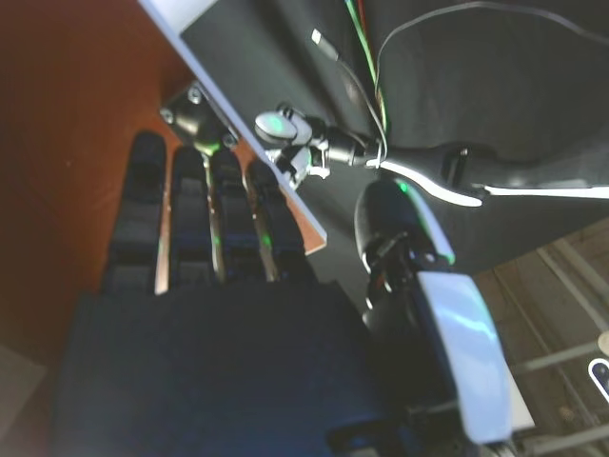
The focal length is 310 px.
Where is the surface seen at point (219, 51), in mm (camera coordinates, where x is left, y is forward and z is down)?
(180, 616, -402)

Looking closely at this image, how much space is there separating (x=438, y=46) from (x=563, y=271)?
1.49 m

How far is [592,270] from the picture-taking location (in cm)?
144.7

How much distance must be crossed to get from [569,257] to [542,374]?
643 mm

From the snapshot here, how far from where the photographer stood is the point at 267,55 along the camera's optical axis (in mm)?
621

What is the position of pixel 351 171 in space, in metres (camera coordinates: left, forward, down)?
(-0.110, 0.734, -0.178)

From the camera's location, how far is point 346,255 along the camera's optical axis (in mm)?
847

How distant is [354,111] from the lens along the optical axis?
2.223 feet

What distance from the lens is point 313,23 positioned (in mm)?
586

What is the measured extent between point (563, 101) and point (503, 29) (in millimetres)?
227

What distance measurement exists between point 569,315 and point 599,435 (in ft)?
2.11

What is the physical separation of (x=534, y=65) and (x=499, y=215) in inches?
14.05

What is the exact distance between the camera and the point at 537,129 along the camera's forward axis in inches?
27.10

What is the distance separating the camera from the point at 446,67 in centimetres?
62.6

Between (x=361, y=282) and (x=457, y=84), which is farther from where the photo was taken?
(x=361, y=282)

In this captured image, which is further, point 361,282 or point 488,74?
point 361,282

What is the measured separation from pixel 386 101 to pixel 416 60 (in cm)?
9.7

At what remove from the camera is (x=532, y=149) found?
71.6 centimetres

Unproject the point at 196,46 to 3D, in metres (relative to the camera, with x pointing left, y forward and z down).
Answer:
(0.227, 0.610, -0.412)

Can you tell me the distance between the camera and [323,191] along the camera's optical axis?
758 millimetres
